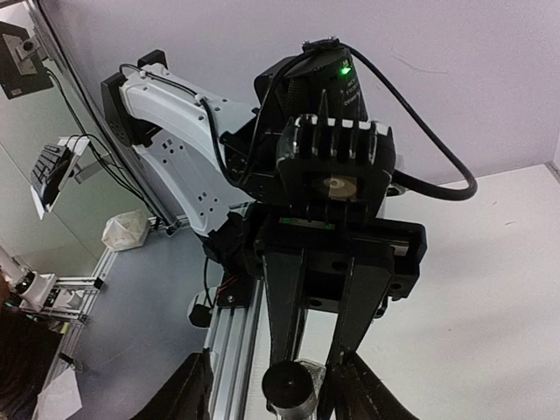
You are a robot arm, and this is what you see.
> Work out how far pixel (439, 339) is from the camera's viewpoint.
~385 mm
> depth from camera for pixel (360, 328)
~126 mm
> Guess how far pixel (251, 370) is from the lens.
~463 mm
